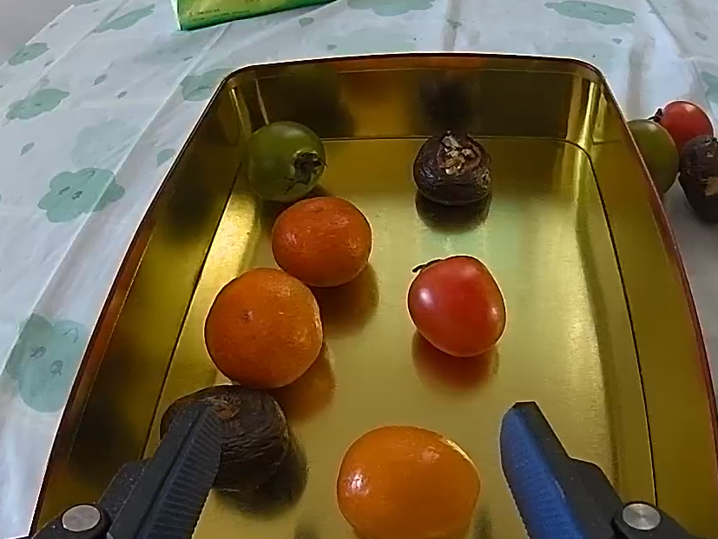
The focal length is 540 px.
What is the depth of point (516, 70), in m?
0.22
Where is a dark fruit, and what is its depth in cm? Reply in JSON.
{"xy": [713, 178], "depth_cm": 19.2}
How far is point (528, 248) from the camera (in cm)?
21.5
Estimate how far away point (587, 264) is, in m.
0.21
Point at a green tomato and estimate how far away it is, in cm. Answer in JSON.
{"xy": [287, 161], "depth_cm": 22.3}
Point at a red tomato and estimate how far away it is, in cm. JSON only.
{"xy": [457, 304], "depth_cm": 17.0}
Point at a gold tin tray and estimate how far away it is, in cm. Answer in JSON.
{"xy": [668, 343], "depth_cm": 14.5}
